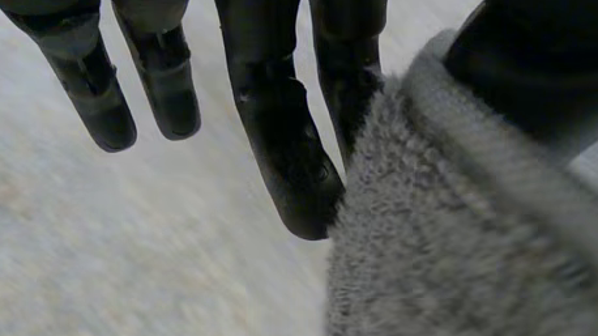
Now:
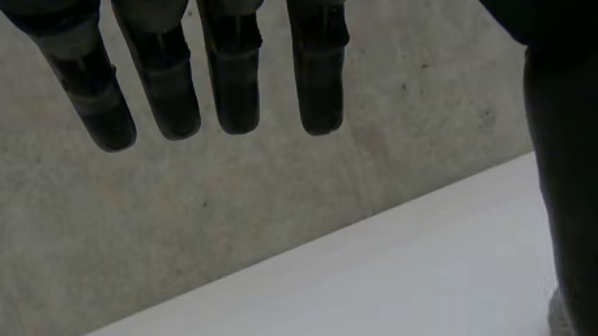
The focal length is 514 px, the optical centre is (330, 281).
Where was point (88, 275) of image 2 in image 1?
out of view
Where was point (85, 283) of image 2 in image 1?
out of view
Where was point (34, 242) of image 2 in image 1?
out of view
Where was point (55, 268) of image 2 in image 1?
out of view
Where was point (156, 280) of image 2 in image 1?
out of view
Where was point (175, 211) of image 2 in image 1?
out of view
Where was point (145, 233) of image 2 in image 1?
out of view
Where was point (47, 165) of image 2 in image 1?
out of view
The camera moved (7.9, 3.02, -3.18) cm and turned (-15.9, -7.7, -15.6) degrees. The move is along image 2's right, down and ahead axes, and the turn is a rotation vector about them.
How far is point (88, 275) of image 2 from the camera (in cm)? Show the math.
Match in image 1: out of view, so can't triangulate
Depth by eye: about 65.6 cm
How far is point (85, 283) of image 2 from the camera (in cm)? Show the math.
Match in image 1: out of view, so can't triangulate
Depth by eye: about 65.8 cm
